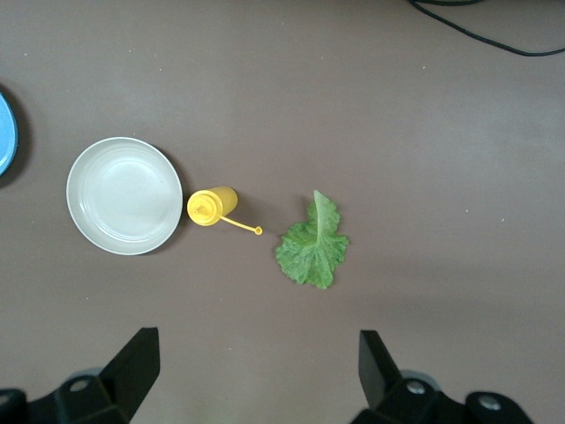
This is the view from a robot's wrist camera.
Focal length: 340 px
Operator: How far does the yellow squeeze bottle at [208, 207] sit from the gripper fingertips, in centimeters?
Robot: My estimate: 29.9 cm.
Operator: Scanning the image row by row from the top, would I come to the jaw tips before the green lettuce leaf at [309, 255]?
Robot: No.
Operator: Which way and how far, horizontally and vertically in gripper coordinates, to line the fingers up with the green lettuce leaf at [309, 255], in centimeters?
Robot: You'd move 5.7 cm right and 6.0 cm down.
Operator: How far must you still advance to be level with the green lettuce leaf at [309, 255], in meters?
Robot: 0.413 m in the pointing direction.
